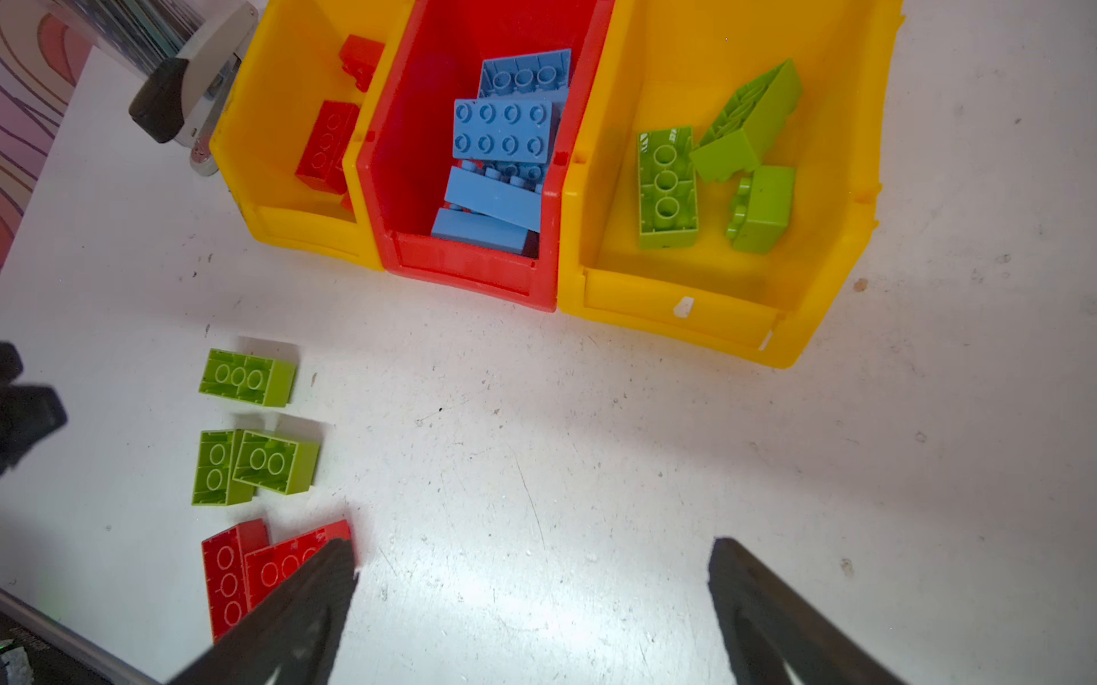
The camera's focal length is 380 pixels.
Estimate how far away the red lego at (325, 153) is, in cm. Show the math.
Physical size ≈ 6.9 cm
Opposite edges: (320, 190), (334, 101)
Size in pixels = √((334 - 320)² + (190 - 101)²) = 90 px
Depth = focal length × physical size / size in pixels = 380 × 6.9 / 90 = 29.1 cm
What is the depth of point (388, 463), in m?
0.261
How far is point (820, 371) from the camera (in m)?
0.207
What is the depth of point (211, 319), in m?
0.328
